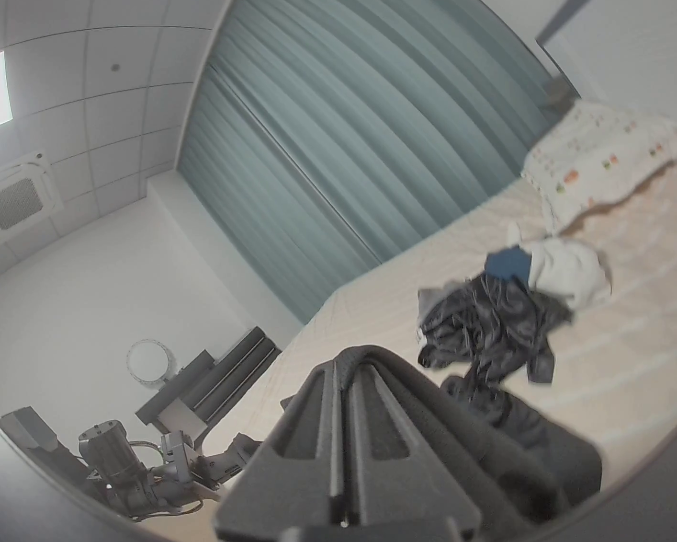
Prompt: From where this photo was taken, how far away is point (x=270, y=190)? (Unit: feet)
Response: 7.3

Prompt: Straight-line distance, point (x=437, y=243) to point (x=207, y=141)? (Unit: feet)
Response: 8.5

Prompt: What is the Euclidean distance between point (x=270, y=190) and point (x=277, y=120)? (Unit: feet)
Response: 2.2

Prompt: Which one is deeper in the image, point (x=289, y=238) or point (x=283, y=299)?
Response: point (x=283, y=299)

